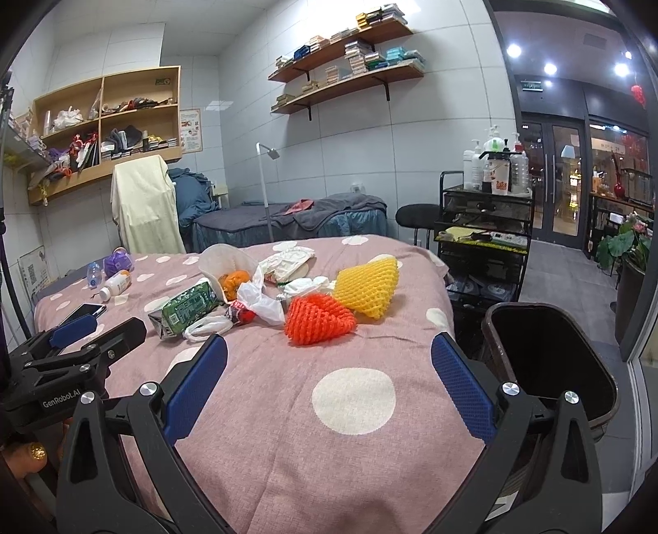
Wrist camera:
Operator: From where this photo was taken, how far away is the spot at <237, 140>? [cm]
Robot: 251.1 cm
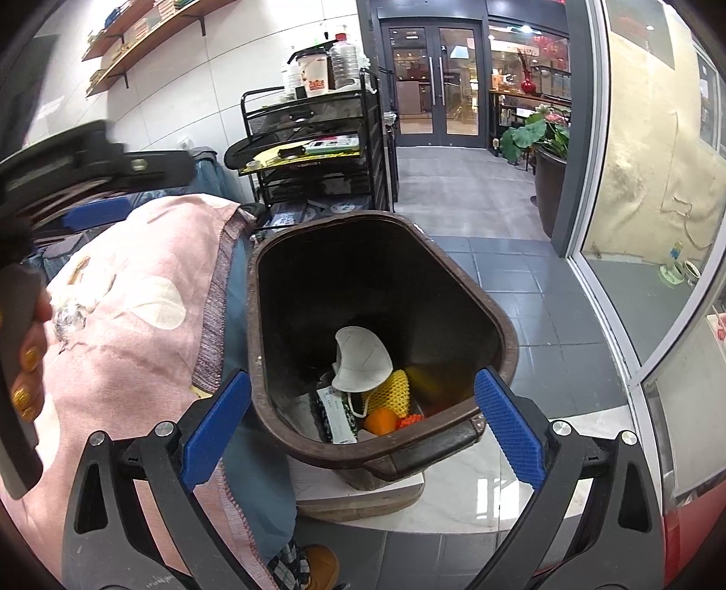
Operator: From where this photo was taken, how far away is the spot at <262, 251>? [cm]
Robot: 32.6 cm
